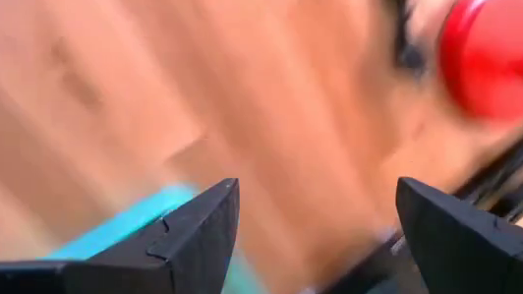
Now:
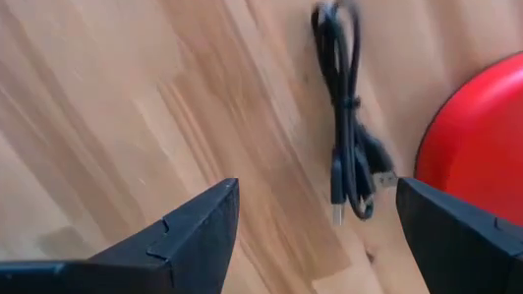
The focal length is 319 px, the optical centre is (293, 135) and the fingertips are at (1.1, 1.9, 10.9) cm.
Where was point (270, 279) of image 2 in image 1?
[353, 160]
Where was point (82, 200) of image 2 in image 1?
[211, 110]
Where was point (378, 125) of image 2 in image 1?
[420, 28]
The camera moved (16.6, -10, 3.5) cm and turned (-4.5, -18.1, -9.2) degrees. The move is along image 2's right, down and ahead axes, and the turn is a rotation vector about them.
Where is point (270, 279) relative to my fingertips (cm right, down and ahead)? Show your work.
In image 1: (353, 160)
Lens distortion: small
Without the rotation = (353, 160) rotated by (4.5, 18.1, 9.2) degrees = (464, 155)
Disparity in x = 464 - 270 = 194 px
Pixels from centre = 464 - 293 = 171 px
Depth = (focal length × move right - pixels from centre × move ahead) / disparity = (319 × 16.6 - 171 × 3.5) / 194 = (5295.4 - 598.5) / 194 = 4696.9 / 194 = 24.2 cm
Right of the camera = (x - centre x) × depth / focal length = (270 - 293) × 24.2 / 319 = -1.7 cm
Down from the camera = (y - centre y) × depth / focal length = (279 - 135) × 24.2 / 319 = 10.9 cm
Offset = (right, down, depth) - fingertips = (-1.7, 10.9, 24.2) - (1.1, 1.9, 10.9) = (-2.8, 9.0, 13.3) cm
Between the fingers? no
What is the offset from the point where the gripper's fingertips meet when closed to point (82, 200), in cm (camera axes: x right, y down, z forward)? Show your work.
In image 1: (211, 110)
Lens distortion: small
Without the rotation = (211, 110) rotated by (4.5, 18.1, 9.2) degrees = (320, 81)
Disparity in x = 320 - 82 = 238 px
Pixels from centre = 320 - 293 = 27 px
Depth = (focal length × move right - pixels from centre × move ahead) / disparity = (319 × 16.6 - 27 × 3.5) / 238 = (5295.4 - 94.5) / 238 = 5200.9 / 238 = 21.9 cm
Right of the camera ≈ -14.7 cm
Down from the camera ≈ 4.5 cm
Offset = (right, down, depth) - fingertips = (-14.7, 4.5, 21.9) - (1.1, 1.9, 10.9) = (-15.8, 2.6, 11.0) cm
Between the fingers? no
